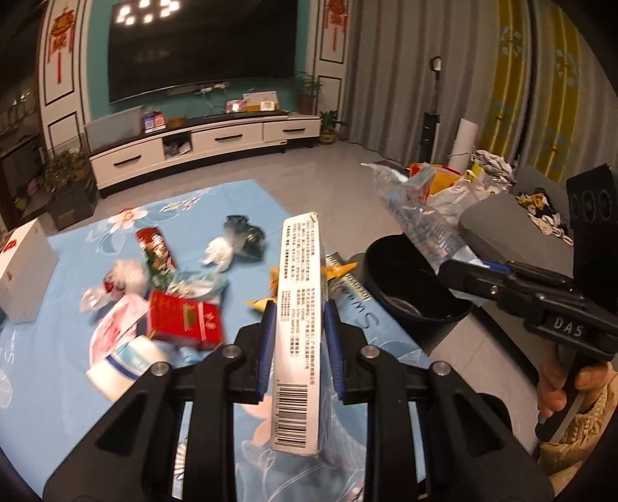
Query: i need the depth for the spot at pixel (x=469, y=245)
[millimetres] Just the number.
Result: 657
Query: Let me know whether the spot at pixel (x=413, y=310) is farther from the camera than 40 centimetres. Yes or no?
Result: yes
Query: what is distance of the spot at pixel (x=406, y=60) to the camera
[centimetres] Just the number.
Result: 151
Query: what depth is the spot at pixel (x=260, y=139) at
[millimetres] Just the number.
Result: 1859
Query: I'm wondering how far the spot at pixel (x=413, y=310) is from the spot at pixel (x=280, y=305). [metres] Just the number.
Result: 0.51
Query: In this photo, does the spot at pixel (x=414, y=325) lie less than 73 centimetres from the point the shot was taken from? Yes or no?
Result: yes
